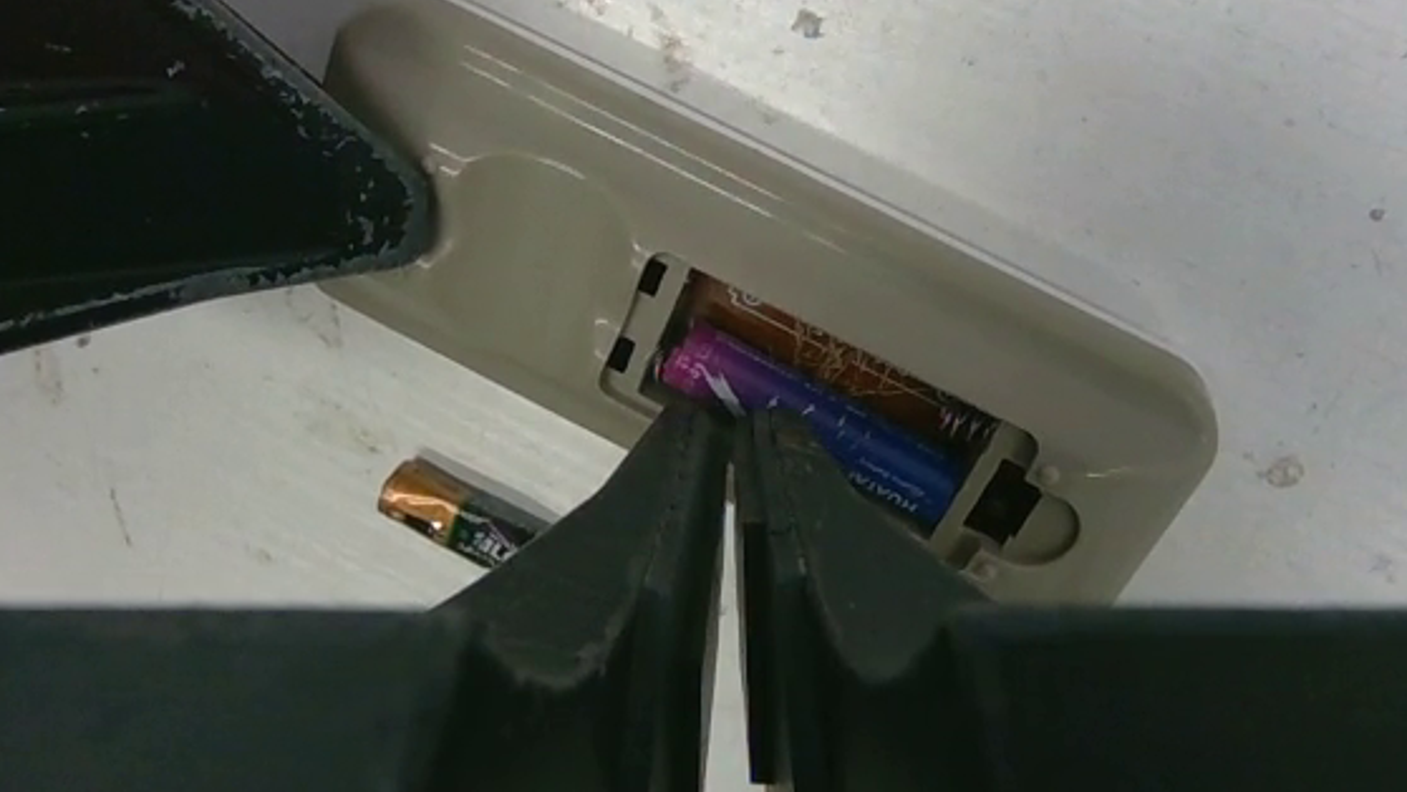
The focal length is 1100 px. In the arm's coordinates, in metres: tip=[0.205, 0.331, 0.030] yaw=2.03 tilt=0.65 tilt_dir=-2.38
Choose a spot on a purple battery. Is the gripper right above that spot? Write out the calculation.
Purple battery: pixel (893, 465)
Where the gripper would land: (729, 414)
Gap right in the image ≈ 0.022 m
Gap up in the image ≈ -0.004 m
Image right, in the arm's axes = (cos(yaw), sin(yaw)) = (cos(2.03), sin(2.03)) = (-0.443, 0.896)
Image up, in the arm's axes = (-sin(yaw), cos(yaw)) = (-0.896, -0.443)
Move = gap right × image right + gap up × image up = 0.022 × (-0.443, 0.896) + (-0.004) × (-0.896, -0.443) = (-0.006, 0.021) m
Goal = tip + move = (0.205, 0.331) + (-0.006, 0.021) = (0.199, 0.352) m
Distance to move = √((-0.006)² + 0.021²) = 0.022 m
Lined up (within 0.02 m)? 0.022 ≥ 0.02, so no
